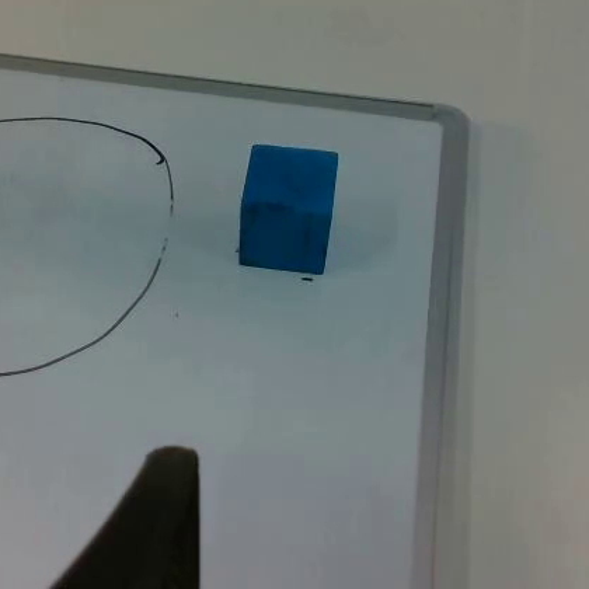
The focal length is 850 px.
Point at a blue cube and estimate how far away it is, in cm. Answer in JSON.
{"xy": [290, 181], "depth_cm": 45.8}
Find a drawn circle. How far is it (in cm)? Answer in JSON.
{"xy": [20, 239], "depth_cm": 50.3}
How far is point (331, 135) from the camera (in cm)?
56.1
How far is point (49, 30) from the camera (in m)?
0.65
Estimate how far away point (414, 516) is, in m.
0.39
